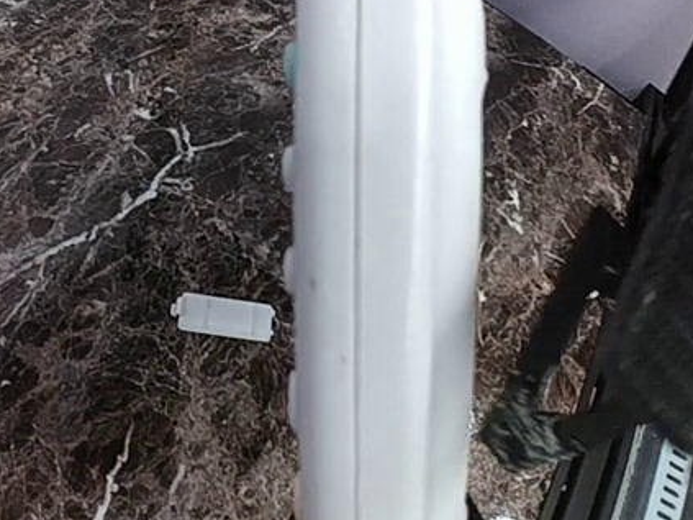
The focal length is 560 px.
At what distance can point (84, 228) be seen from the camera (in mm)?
329

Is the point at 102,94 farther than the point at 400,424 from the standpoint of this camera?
Yes

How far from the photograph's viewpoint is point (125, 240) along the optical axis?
33.5 centimetres

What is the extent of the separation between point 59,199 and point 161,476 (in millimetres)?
184

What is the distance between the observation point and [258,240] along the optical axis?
14.29 inches

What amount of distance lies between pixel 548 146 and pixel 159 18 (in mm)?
368

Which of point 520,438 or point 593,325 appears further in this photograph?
point 593,325

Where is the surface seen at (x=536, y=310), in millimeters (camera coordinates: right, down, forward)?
(141, 39, 402)

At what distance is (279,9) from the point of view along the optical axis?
47.6cm

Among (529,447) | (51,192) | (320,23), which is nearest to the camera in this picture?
(320,23)

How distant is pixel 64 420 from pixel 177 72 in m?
0.268

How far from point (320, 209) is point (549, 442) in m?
0.107

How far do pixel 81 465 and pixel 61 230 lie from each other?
0.144 meters

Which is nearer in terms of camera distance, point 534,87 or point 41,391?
point 41,391

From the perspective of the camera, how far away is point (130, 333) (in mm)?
310

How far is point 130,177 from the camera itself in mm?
355

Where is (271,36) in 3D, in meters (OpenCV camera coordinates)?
(-0.066, -0.191, 0.455)

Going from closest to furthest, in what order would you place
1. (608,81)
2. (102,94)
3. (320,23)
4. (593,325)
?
(320,23) < (102,94) < (593,325) < (608,81)

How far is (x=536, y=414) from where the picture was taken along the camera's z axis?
13.3 cm

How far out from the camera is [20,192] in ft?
1.066

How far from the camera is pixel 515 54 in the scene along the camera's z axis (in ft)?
1.807

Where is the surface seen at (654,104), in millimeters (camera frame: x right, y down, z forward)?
(378, -187, 599)

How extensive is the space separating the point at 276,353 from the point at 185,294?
6.4 centimetres
